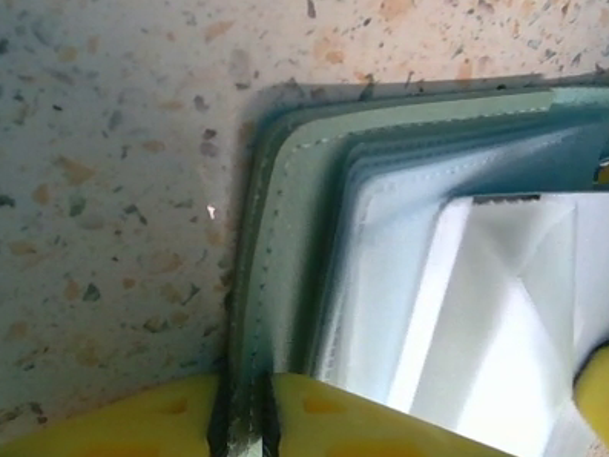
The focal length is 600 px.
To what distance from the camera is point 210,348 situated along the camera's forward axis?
0.288ft

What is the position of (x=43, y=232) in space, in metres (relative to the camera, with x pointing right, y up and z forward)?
(-0.028, 0.000, 0.062)

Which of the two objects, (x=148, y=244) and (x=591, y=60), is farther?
(x=591, y=60)

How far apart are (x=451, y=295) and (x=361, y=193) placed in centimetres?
3.0

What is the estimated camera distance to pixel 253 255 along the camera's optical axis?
0.261 ft

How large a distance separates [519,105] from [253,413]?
0.211 feet

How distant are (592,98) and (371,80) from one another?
52 millimetres

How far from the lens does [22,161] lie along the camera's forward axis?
57 millimetres

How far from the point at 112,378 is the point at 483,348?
6.5 cm

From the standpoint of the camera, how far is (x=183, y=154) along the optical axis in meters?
0.068

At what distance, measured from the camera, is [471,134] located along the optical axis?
0.308 ft

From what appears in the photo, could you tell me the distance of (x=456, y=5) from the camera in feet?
0.273

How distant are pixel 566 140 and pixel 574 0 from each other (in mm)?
23

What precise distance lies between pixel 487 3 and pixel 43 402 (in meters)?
0.082

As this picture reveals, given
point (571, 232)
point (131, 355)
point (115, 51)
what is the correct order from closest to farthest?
point (115, 51) → point (131, 355) → point (571, 232)

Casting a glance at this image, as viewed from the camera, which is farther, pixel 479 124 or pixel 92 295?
pixel 479 124

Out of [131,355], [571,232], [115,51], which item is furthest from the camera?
[571,232]

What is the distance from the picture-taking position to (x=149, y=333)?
0.259 ft

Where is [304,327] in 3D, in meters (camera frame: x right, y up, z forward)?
(0.000, -0.015, 0.091)

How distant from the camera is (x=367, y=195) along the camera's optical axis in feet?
0.257

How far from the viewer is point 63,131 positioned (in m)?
0.058

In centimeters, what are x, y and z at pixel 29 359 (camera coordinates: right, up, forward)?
(-3.3, -1.6, 7.0)
